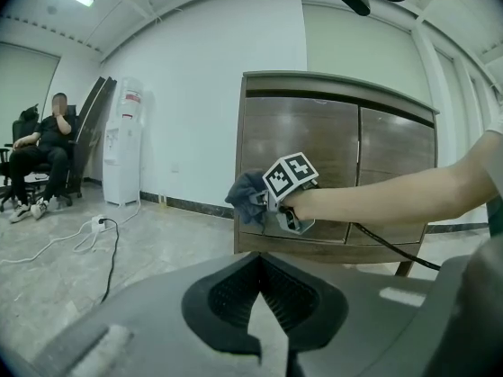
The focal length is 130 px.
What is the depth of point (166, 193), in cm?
112.6
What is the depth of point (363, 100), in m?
0.311
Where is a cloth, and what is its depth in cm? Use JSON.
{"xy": [249, 184], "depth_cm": 37.8}
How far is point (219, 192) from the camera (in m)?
1.019
